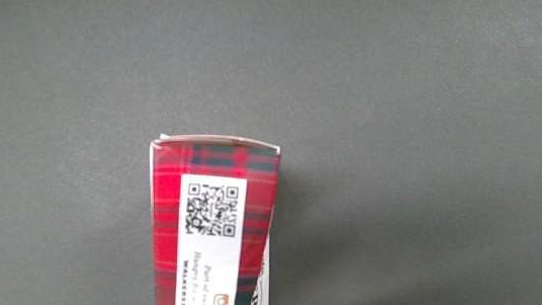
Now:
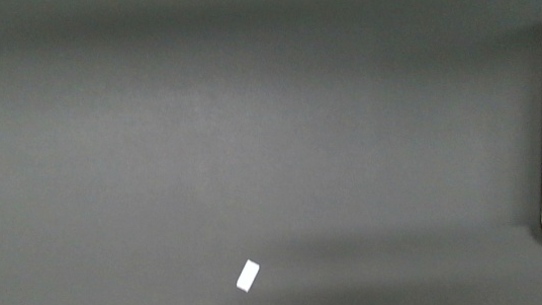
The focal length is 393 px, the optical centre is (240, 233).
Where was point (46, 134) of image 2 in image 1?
out of view
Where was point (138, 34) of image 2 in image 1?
out of view
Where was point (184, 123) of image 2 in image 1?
[23, 62]
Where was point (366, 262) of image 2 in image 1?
[499, 263]
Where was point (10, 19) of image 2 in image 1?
out of view
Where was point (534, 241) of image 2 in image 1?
out of view
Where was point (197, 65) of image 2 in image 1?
out of view
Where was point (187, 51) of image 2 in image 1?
out of view
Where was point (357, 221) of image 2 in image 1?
[456, 177]
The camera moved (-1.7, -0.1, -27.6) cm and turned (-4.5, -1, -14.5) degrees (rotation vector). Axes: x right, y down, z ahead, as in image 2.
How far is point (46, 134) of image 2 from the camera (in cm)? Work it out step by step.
Same point in image 1: out of view, so can't triangulate
Depth by eye ≈ 50.0 cm
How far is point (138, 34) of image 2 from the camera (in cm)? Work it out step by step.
Same point in image 1: out of view, so can't triangulate
Depth by eye ≈ 47.1 cm
